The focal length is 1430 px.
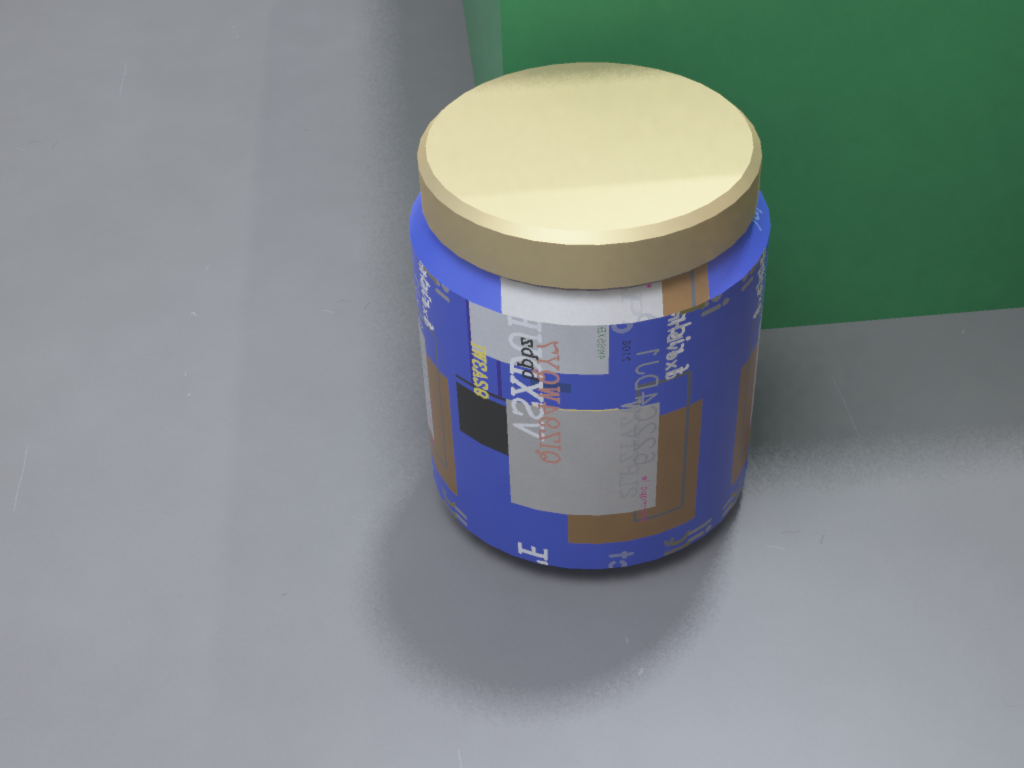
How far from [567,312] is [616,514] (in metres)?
0.06

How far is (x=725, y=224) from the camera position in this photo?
298 mm

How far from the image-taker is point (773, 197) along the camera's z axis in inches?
15.47

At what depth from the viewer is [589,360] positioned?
0.30m

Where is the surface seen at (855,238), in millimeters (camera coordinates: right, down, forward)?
(97, -41, 404)

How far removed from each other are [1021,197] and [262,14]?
331 mm

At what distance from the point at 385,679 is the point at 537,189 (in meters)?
0.12

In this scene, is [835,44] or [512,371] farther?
[835,44]

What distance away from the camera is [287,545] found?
362 mm

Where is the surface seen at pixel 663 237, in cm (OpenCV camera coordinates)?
(3.1, -3.0, 28.9)

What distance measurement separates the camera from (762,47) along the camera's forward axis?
1.192ft

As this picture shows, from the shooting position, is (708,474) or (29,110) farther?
(29,110)

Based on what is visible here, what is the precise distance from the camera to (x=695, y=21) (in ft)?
1.17

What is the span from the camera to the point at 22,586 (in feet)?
1.16

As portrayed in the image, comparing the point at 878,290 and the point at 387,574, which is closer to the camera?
the point at 387,574

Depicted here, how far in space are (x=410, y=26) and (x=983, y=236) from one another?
0.881 ft

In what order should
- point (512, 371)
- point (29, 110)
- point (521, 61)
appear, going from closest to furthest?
point (512, 371) < point (521, 61) < point (29, 110)

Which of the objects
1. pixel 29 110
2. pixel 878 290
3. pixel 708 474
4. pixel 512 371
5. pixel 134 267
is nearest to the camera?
pixel 512 371

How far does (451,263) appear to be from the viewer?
30.9cm

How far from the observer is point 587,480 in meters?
0.33

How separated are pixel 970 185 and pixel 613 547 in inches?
5.92

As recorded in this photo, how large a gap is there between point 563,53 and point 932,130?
104 millimetres

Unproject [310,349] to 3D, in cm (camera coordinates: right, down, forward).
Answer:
(-6.0, -1.0, 42.3)
